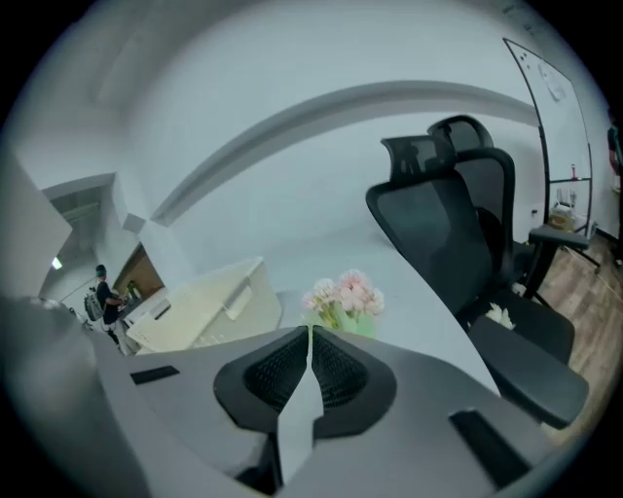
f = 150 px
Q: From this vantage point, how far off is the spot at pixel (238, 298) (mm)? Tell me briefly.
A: The spot at pixel (238, 298) sits 209 mm from the camera.
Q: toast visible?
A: Nope.
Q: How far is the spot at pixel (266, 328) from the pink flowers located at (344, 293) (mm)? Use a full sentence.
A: Measured point to point, the spot at pixel (266, 328) and the pink flowers located at (344, 293) are 167 mm apart.
